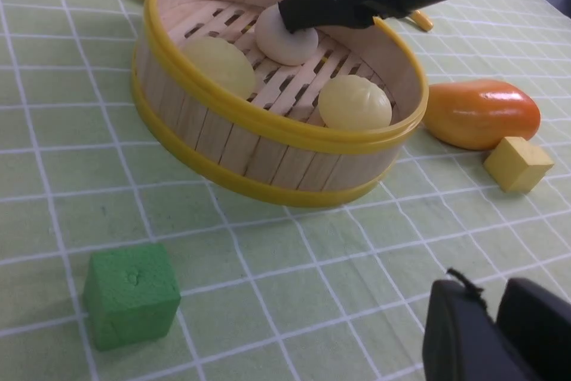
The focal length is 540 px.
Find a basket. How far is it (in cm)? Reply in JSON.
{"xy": [257, 143], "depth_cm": 33.1}
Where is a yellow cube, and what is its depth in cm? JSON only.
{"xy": [517, 164], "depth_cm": 45.0}
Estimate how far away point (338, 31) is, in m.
0.481
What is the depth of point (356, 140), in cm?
33.7
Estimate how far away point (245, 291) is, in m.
0.307
